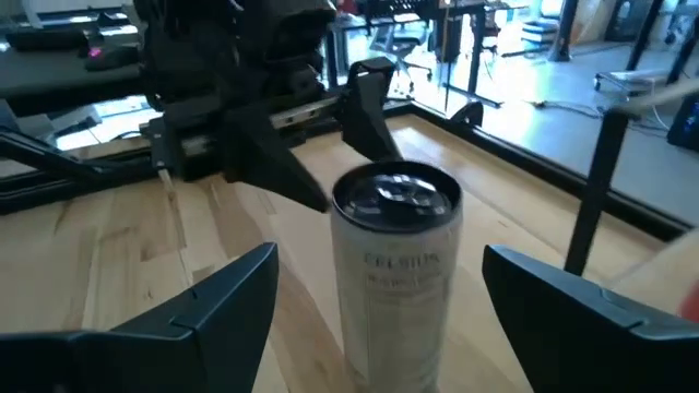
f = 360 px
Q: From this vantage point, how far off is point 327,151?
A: Somewhere near 53.6 cm.
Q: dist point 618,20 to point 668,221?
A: Just about 594.3 cm.
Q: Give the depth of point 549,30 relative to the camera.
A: About 456.1 cm from the camera.
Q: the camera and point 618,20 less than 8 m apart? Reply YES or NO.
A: YES
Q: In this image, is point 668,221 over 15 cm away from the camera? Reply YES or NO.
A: YES
